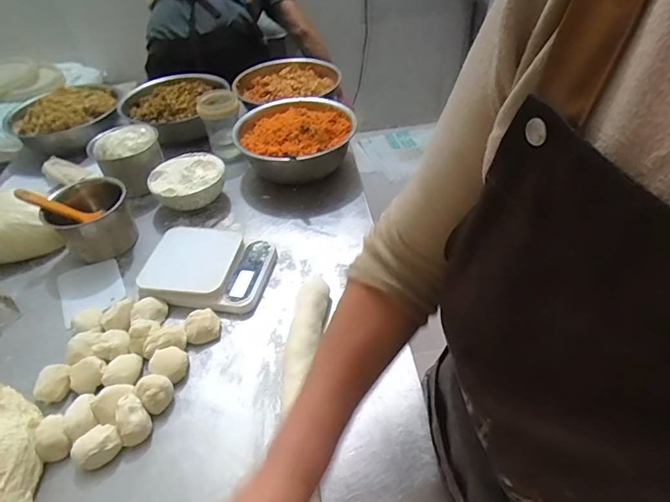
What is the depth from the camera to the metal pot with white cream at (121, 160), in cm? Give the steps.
Edges: (88, 154), (163, 154)
Real size parallel to the image plane: about 15.3 cm
Apparent size = 163 - 88 = 75 px
Focal length: about 440 px
Depth = focal length * real size / apparent size = 440 * 15.3 / 75 = 89.8 cm
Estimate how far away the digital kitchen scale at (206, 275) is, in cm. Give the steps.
Edges: (147, 259), (269, 277)
Real size parallel to the image plane: about 19.9 cm
Apparent size = sqrt((269 - 147)^2 + (277 - 259)^2) = 123 px
Depth = focal length * real size / apparent size = 440 * 19.9 / 123 = 71.2 cm
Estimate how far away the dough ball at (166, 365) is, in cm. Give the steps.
Edges: (152, 355), (187, 371)
Real size parallel to the image plane: about 5.1 cm
Apparent size = sqrt((187 - 152)^2 + (371 - 355)^2) = 38 px
Depth = focal length * real size / apparent size = 440 * 5.1 / 38 = 59.1 cm
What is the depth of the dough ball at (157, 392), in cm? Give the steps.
Edges: (154, 374), (154, 415)
Real size parallel to the image plane: about 5.2 cm
Apparent size = 415 - 374 = 41 px
Depth = focal length * real size / apparent size = 440 * 5.2 / 41 = 55.8 cm
